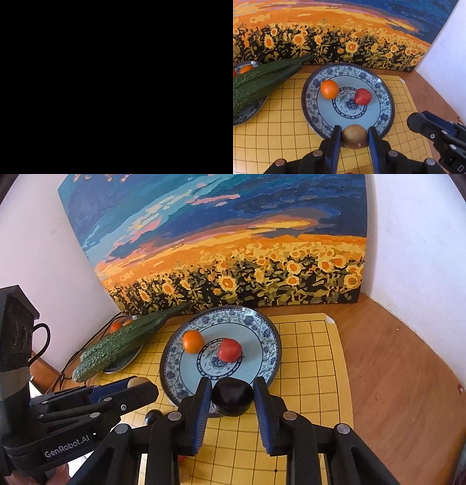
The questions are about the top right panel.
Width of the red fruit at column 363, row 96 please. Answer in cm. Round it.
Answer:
Approximately 3 cm.
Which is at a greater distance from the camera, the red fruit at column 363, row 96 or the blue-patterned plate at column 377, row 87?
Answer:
The blue-patterned plate is deeper.
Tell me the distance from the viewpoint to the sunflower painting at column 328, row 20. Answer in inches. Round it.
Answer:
Its depth is about 7 in.
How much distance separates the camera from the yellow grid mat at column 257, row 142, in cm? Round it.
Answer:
15 cm from the camera.
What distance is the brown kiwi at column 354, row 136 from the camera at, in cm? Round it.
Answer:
11 cm.
